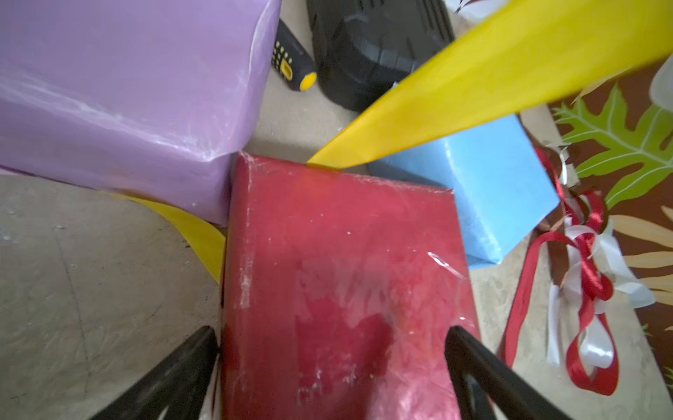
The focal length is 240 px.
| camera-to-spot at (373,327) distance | 10.0 centimetres. |
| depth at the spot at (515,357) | 25.0 centimetres. |
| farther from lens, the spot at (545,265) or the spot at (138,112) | The spot at (545,265). |
